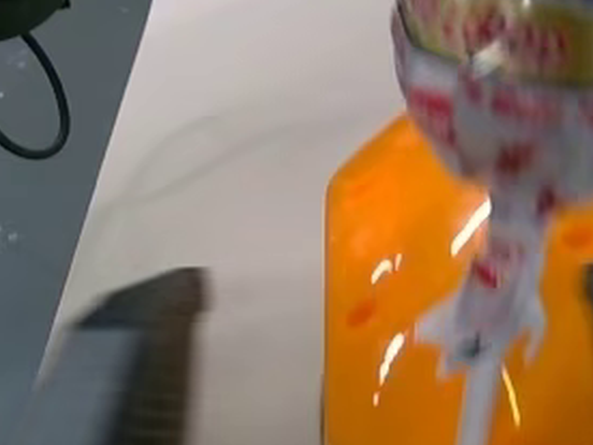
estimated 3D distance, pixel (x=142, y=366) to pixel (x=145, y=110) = 44.5 cm
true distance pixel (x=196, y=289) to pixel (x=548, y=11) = 4.6 cm
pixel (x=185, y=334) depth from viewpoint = 8.8 cm
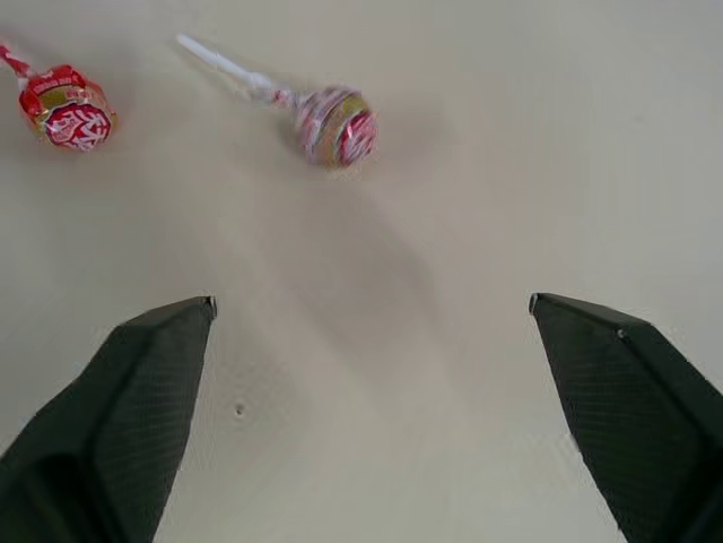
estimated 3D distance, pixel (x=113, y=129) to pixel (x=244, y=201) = 5.4 cm
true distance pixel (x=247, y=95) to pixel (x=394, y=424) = 12.8 cm
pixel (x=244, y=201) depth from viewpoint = 15.6 cm
